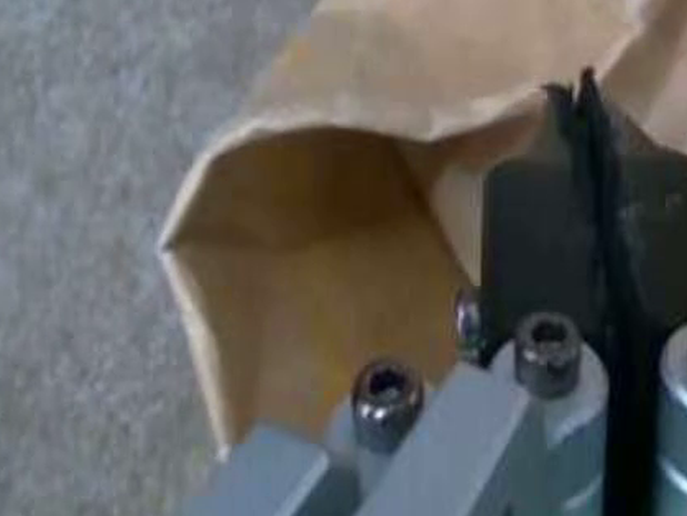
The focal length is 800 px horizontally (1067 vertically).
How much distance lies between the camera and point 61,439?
0.832 feet

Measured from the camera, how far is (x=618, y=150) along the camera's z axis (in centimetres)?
11.1

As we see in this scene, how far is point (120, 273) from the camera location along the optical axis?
9.54 inches

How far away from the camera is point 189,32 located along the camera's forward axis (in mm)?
231

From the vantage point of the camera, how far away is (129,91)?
24.3 cm

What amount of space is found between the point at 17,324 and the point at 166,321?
0.194 ft

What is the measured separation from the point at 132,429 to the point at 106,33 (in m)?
0.086

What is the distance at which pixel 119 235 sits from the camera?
243 mm

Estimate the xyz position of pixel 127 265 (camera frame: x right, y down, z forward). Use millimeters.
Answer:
(-58, 1, 241)

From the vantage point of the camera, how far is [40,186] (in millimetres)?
262

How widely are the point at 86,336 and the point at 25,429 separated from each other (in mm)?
31

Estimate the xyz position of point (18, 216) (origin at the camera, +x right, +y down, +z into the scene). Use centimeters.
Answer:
(-9.6, -1.1, 26.7)

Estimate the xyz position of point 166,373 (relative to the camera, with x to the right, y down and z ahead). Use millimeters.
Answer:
(-45, 22, 232)

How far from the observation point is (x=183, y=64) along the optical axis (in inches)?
9.11

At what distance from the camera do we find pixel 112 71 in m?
0.247

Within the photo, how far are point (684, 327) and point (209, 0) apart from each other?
168mm
